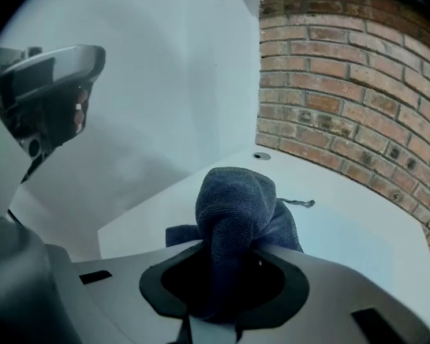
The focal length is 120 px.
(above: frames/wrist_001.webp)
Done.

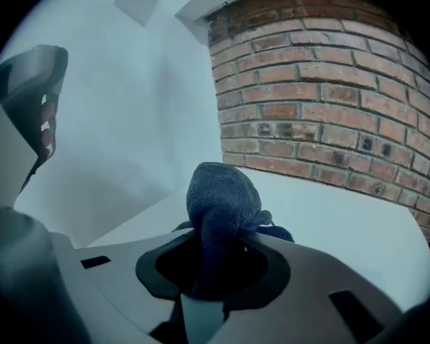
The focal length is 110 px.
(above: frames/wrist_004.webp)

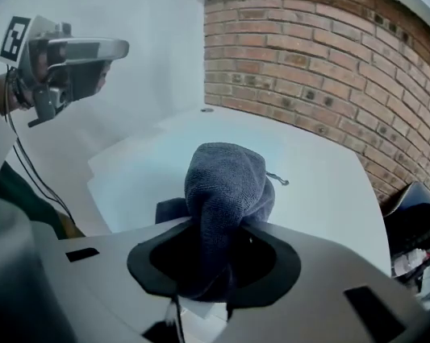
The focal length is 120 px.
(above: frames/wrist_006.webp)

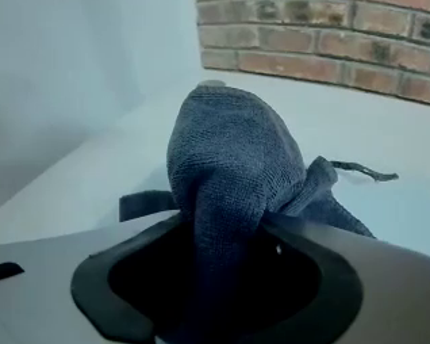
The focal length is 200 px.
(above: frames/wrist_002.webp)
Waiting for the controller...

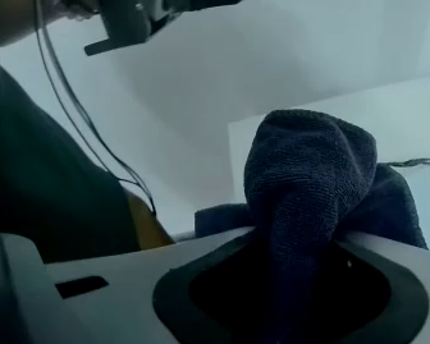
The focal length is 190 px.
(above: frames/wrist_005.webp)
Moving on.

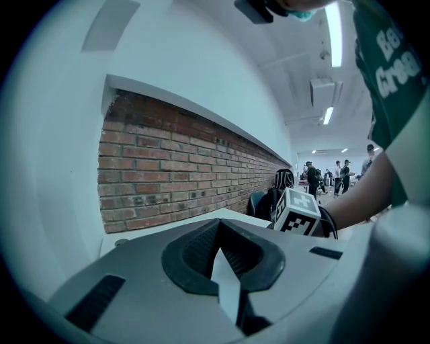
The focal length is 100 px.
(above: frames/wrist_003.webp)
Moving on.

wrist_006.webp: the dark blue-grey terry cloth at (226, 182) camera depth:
87 millimeters
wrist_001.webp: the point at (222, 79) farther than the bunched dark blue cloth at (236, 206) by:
232 millimeters
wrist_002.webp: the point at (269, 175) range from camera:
98 millimeters
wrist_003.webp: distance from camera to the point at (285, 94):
2036 millimeters
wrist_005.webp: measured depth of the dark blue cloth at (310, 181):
76 millimeters
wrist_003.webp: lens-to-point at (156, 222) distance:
474 millimeters
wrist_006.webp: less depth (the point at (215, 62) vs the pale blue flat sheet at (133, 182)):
the pale blue flat sheet at (133, 182)
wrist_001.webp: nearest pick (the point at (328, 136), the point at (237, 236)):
the point at (237, 236)
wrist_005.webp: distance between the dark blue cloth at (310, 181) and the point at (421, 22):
399 millimeters
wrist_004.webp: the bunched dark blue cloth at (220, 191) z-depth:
98 millimeters
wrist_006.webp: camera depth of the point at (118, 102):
304 millimeters
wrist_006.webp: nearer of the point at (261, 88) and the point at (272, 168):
the point at (272, 168)
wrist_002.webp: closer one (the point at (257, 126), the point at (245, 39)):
the point at (257, 126)
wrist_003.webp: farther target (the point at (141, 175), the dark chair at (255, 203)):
the dark chair at (255, 203)
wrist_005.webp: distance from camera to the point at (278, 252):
83 millimeters
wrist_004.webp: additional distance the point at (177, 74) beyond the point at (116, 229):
77 millimeters
